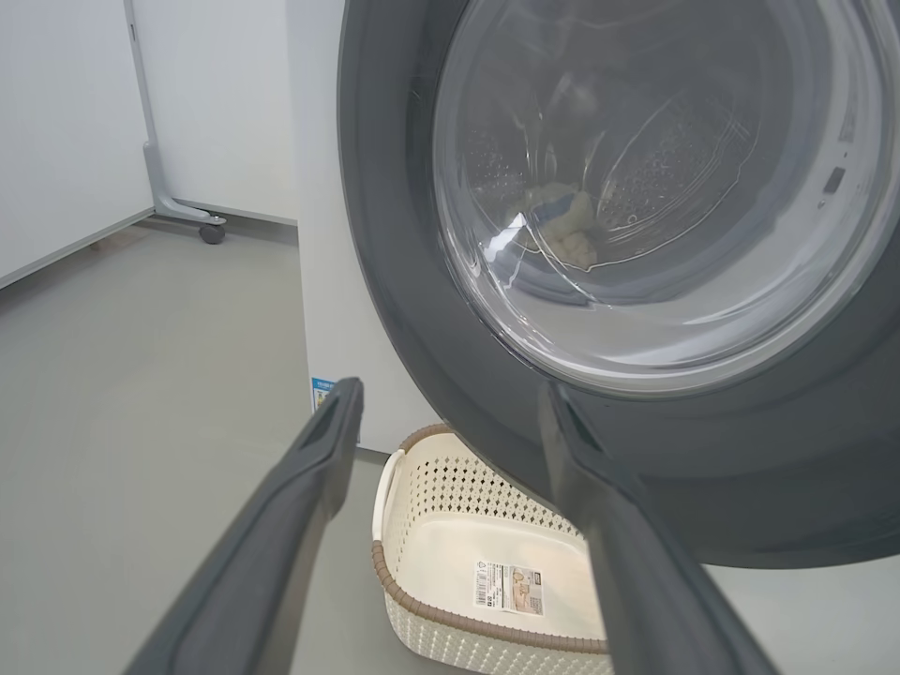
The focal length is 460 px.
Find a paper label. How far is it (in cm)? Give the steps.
Pixel: (506, 584)
Edge pixels: (474, 583), (542, 593)
Apparent span = sqrt((542 - 474)^2 + (593 - 583)^2) = 69 px
Physical span ≈ 7.8 cm
Distance from the camera = focal length * physical span / apparent span = 460 * 7.8 / 69 = 52.0 cm
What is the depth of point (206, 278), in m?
1.06
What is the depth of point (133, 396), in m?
0.73
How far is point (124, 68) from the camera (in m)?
1.00
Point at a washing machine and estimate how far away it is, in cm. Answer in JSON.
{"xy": [677, 207], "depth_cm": 41.3}
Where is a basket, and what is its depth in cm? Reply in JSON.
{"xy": [464, 532], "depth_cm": 57.8}
